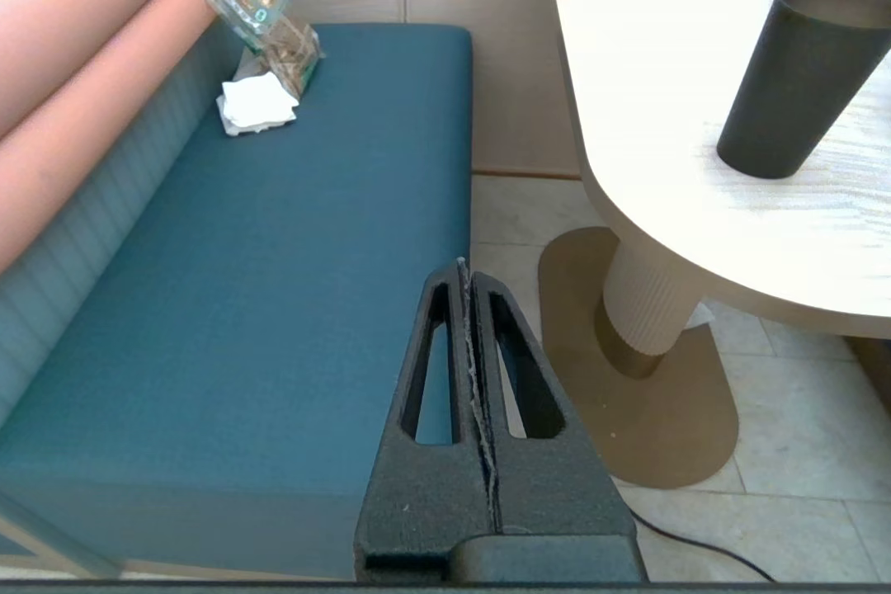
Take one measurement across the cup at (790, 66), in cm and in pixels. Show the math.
Actual size: about 7.8 cm
Edges: (757, 41), (845, 107)
Size in pixels = sqrt((845 - 757)^2 + (107 - 41)^2) = 110 px
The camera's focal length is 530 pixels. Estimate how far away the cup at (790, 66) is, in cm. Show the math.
Depth = focal length * actual size / size in pixels = 530 * 7.8 / 110 = 37.6 cm
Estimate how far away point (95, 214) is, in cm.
78.0
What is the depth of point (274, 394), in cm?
64.6
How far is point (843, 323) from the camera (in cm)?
33.4
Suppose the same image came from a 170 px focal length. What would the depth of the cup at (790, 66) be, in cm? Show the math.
Depth = focal length * actual size / size in pixels = 170 * 7.8 / 110 = 12.1 cm
